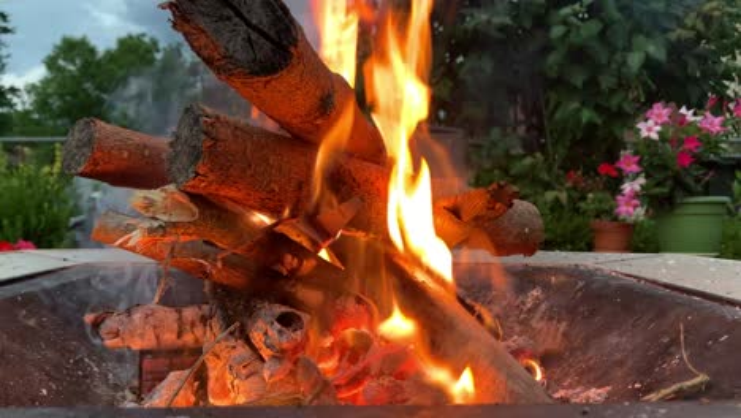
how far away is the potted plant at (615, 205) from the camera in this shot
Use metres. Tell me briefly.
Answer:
Approximately 4.08 metres.
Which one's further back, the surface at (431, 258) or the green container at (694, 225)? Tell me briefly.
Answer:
The green container at (694, 225) is more distant.
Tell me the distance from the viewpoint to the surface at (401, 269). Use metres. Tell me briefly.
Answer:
Close to 2.17 metres.
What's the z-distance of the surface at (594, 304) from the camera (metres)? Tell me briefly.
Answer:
Its depth is about 2.33 metres.
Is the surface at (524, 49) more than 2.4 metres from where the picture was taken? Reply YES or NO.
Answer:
YES
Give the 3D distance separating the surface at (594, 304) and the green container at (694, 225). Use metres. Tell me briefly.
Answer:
Straight line: 1.80 metres.
